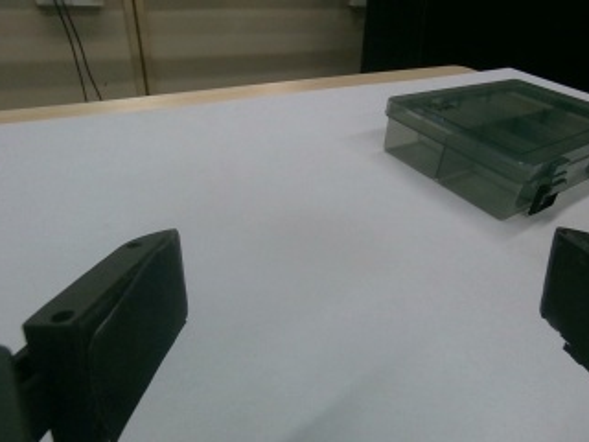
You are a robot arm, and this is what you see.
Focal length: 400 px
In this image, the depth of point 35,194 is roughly 26.6 centimetres.
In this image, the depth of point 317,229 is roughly 25.2 centimetres.
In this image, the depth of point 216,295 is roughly 20.3 centimetres.
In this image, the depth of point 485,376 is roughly 17.0 centimetres.
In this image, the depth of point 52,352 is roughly 5.9 centimetres.
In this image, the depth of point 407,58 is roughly 140.3 centimetres.
